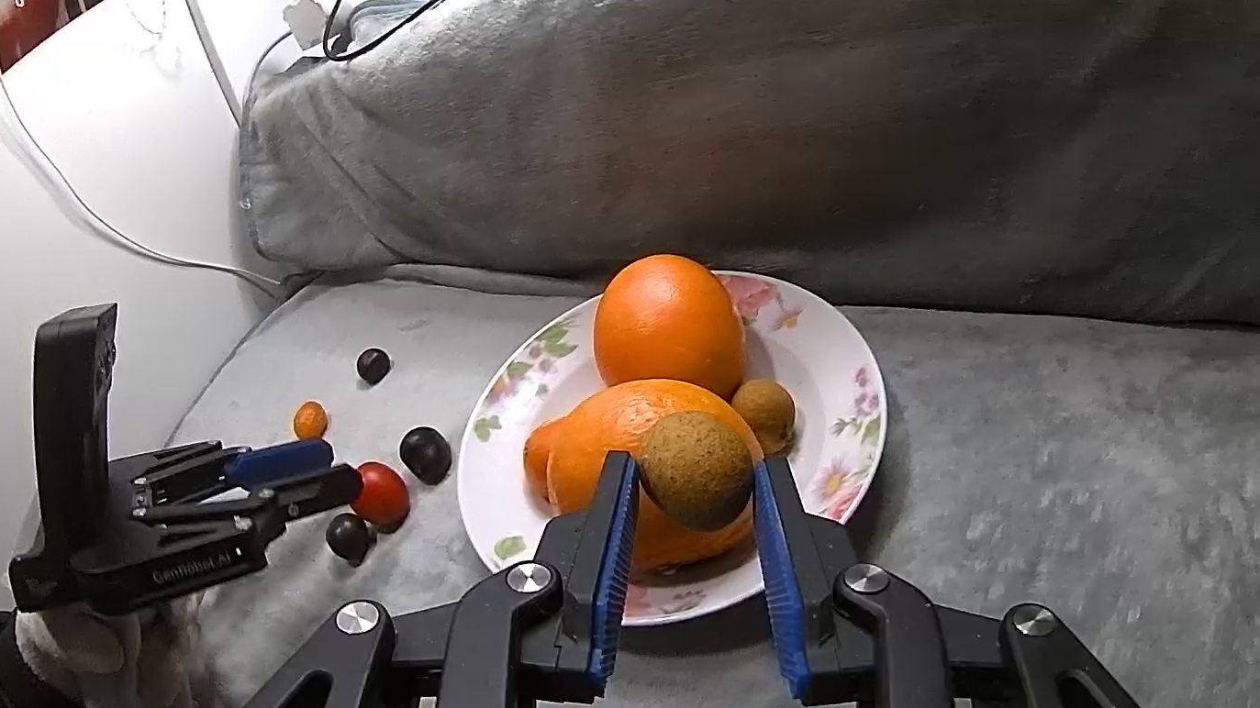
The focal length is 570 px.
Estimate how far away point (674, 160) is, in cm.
26.1
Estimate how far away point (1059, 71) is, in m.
0.17
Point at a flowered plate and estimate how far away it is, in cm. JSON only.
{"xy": [800, 338], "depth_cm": 25.0}
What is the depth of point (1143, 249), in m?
0.20
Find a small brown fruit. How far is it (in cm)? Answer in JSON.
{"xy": [693, 459], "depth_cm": 11.5}
